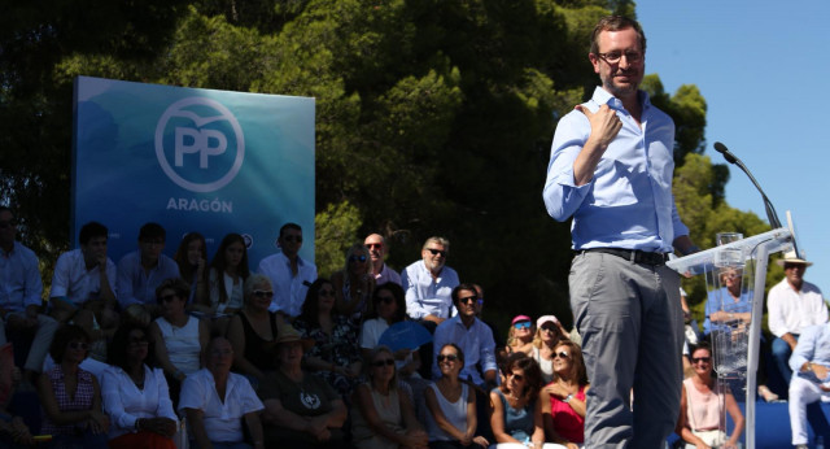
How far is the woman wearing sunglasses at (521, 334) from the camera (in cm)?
975.0
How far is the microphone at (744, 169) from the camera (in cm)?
359.6
